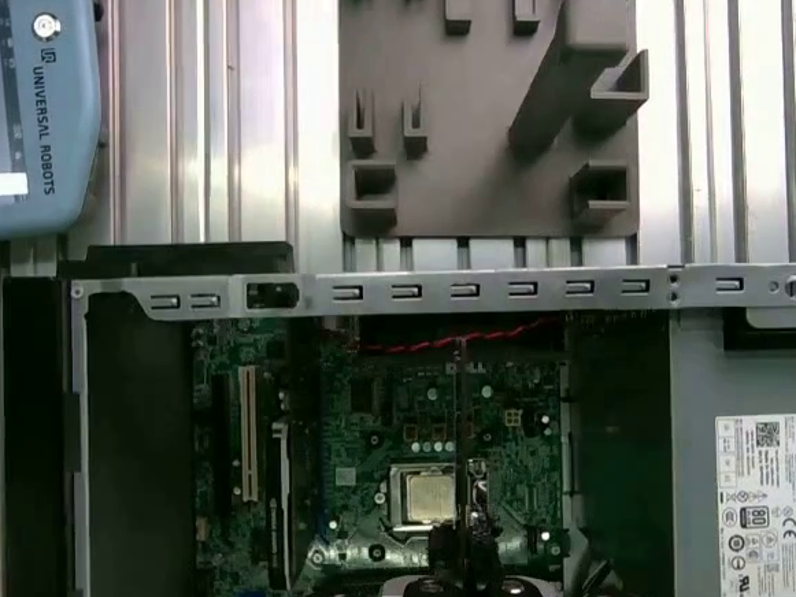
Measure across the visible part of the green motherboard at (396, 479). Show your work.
Real span ≈ 24.3 cm
Opposite edges: (196, 479), (562, 479)
Span in the image = 562 - 196 = 366 px
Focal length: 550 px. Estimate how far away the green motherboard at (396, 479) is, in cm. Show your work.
Depth = focal length × real span / span in the image = 550 × 24.3 / 366 = 36.5 cm
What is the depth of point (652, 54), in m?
0.383
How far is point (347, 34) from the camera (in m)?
0.373
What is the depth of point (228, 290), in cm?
20.4
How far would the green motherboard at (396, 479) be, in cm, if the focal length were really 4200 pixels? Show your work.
Depth = focal length × real span / span in the image = 4200 × 24.3 / 366 = 278.9 cm
